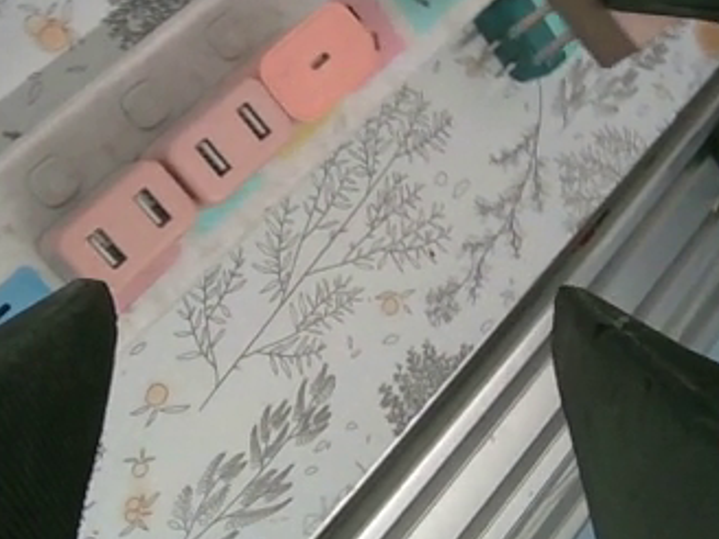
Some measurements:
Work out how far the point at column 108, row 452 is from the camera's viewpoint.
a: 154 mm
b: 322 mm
b
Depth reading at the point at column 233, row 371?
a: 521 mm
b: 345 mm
b
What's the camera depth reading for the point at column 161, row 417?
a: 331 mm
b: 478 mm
a
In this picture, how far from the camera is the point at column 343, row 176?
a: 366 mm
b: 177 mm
a
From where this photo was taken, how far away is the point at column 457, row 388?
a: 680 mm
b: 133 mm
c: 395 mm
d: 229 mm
c
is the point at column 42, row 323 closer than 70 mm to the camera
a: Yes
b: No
b
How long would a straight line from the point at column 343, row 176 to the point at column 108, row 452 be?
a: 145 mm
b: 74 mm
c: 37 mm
a
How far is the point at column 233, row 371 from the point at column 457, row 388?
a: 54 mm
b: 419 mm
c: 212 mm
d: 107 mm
d
